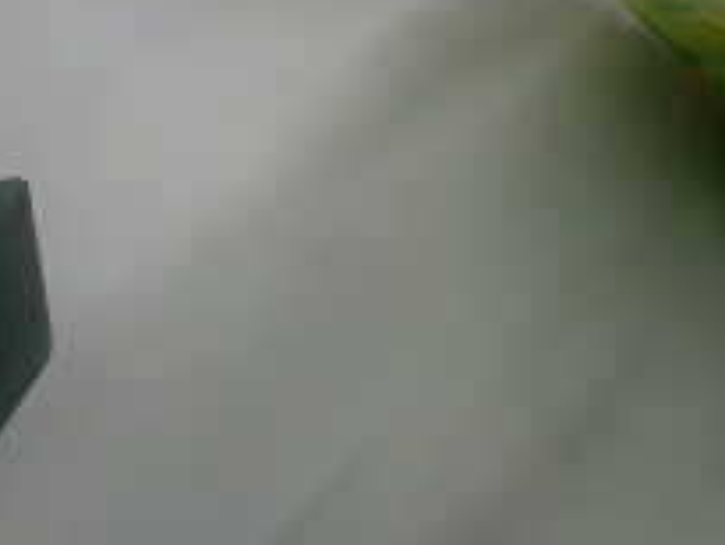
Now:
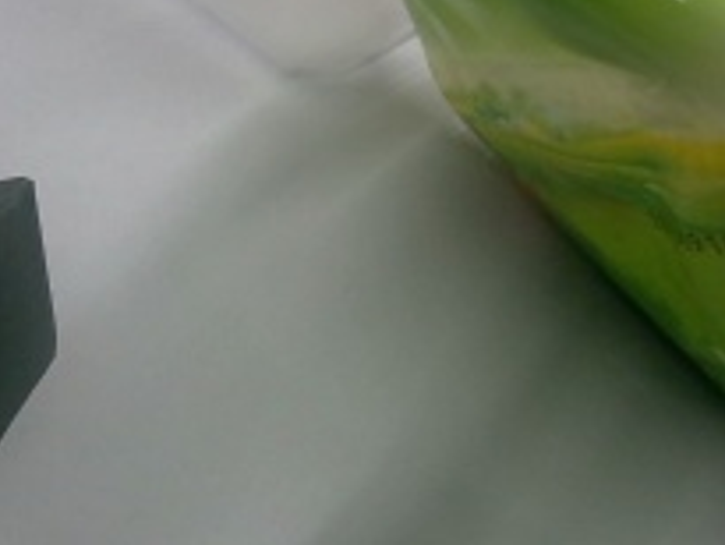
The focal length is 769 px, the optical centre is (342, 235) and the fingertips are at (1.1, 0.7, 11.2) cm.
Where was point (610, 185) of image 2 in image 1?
out of view
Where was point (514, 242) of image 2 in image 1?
[702, 138]
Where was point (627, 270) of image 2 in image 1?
out of view
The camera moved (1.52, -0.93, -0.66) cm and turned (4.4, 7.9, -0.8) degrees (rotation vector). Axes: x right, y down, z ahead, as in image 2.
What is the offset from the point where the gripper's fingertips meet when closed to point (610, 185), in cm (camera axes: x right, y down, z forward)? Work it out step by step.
Match in image 1: out of view, so can't triangulate
Estimated depth ~ 15.5 cm
Right of the camera = (x - centre x) * depth / focal length = (610 - 342) * 15.5 / 769 = 5.4 cm
Down from the camera = (y - centre y) * depth / focal length = (185 - 235) * 15.5 / 769 = -1.0 cm
From the fingertips = (right, down, depth) - fingertips = (5.4, -1.0, 15.5) - (1.1, 0.7, 11.2) = (4.3, -1.7, 4.3) cm
Between the fingers? no
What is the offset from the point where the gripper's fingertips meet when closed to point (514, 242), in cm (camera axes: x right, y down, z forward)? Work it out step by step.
Match in image 1: (702, 138)
Lens distortion: small
Corrected for the turn = (702, 138) rotated by (-4.4, -7.9, 0.8) degrees = (579, 205)
Parallax in x = 579 - 514 = 65 px
Pixels from centre = 579 - 342 = 237 px
Depth = (focal length * move right - pixels from centre * move ahead) / parallax = (769 * 1.52 - 237 * (-0.66)) / 65 = (1168.88 - (-156.42)) / 65 = 1325.3 / 65 = 20.4 cm
Right of the camera = (x - centre x) * depth / focal length = (514 - 342) * 20.4 / 769 = 4.6 cm
Down from the camera = (y - centre y) * depth / focal length = (242 - 235) * 20.4 / 769 = 0.2 cm
From the fingertips = (right, down, depth) - fingertips = (4.6, 0.2, 20.4) - (1.1, 0.7, 11.2) = (3.5, -0.5, 9.2) cm
Between the fingers? no
